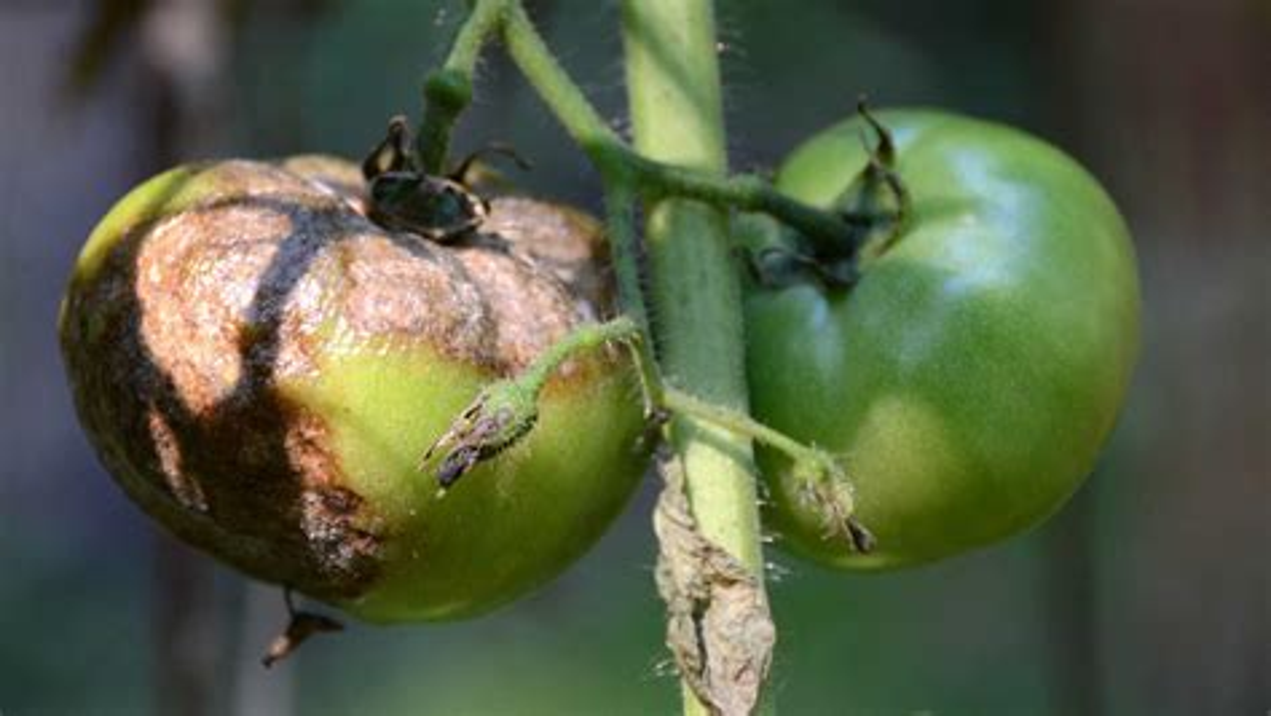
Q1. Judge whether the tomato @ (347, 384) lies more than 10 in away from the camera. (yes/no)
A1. yes

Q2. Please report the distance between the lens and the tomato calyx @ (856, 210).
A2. Approximately 39.7 cm.

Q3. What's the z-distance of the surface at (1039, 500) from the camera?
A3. Depth: 38.5 cm.

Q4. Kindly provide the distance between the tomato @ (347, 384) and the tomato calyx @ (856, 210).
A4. I get 8.2 cm.

